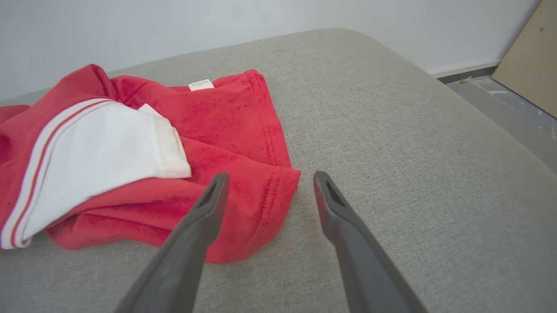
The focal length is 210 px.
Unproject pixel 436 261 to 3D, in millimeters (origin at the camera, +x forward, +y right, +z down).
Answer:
(146, 111, 62)

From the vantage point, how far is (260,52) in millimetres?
331

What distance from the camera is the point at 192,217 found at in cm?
8.1

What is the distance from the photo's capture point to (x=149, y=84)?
221 mm

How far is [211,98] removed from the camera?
8.40 inches

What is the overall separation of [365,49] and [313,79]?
0.447 ft

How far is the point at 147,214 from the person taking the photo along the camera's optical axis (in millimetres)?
130

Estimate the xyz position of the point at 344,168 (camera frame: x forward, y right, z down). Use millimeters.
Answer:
(187, 58, -4)

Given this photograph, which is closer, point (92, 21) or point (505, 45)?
point (92, 21)

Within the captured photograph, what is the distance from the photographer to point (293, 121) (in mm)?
221

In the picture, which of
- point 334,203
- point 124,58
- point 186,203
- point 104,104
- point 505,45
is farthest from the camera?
point 505,45

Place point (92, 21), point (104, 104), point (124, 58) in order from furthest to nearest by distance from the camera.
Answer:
point (124, 58), point (92, 21), point (104, 104)

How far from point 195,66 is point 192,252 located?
1.025 ft

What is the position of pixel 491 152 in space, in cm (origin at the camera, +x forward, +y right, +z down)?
(19.5, 20.2, -2.0)

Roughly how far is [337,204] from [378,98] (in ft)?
0.669

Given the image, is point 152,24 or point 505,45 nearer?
point 152,24

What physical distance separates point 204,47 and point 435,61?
746mm

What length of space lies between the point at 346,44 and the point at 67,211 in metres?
0.398

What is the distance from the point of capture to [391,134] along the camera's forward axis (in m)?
0.208

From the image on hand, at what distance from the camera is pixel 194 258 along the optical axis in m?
0.071

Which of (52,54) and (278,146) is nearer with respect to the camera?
(278,146)

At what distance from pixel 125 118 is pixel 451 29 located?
0.904 meters

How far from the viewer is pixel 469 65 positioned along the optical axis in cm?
75.7
